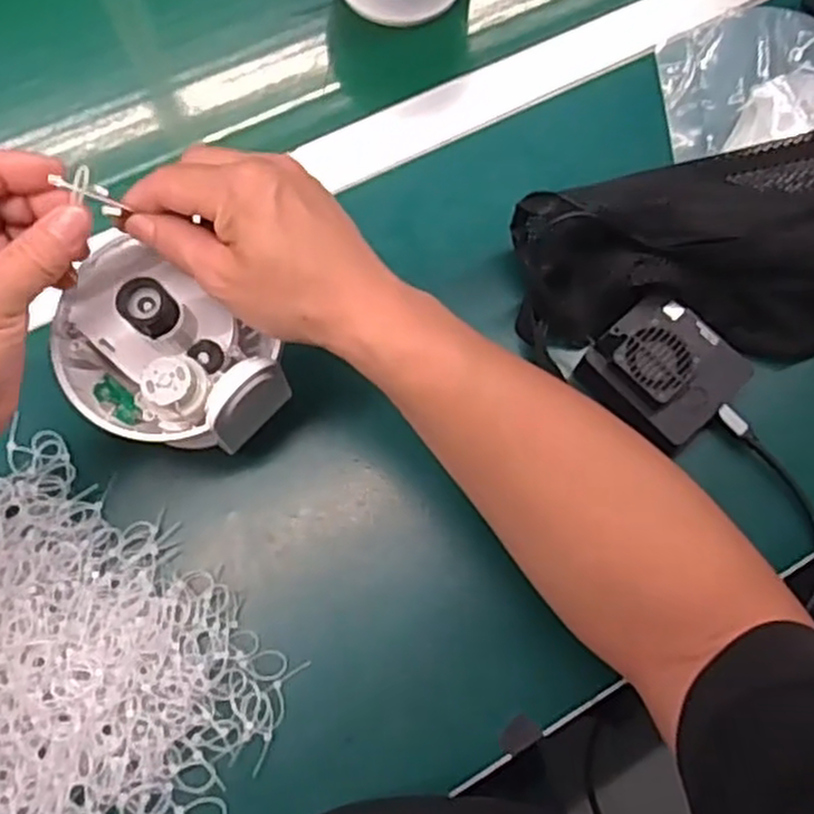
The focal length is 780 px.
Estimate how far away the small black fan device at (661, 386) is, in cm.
46.3
